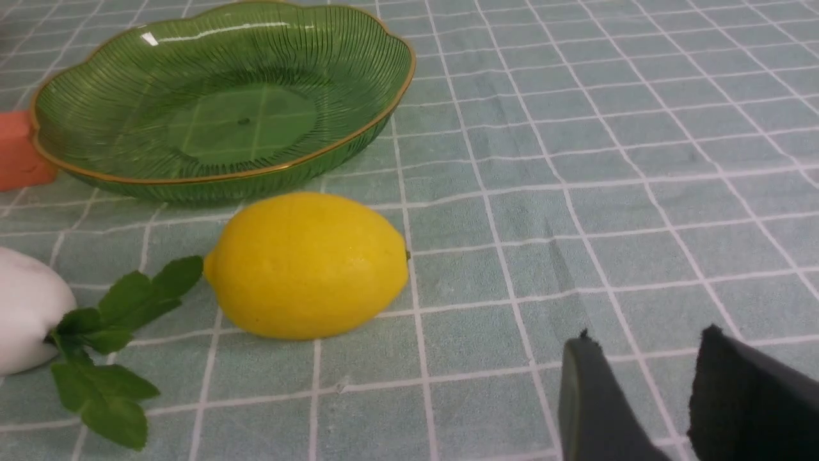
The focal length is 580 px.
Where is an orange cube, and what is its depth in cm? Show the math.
Position in the image: (17, 159)
Edges: (28, 111), (28, 186)
Size in the image = 186 - 111 = 75 px
Actual size ≈ 4.8 cm
Depth = focal length · actual size / size in the image = 580 · 4.8 / 75 = 37.1 cm
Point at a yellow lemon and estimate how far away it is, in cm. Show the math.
Position in the image: (307, 265)
Edges: (204, 266), (407, 266)
Size in the image = 407 - 204 = 203 px
Actual size ≈ 8.8 cm
Depth = focal length · actual size / size in the image = 580 · 8.8 / 203 = 25.1 cm
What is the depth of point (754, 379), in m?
0.096
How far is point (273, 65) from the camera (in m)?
0.468
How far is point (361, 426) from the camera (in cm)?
23.6
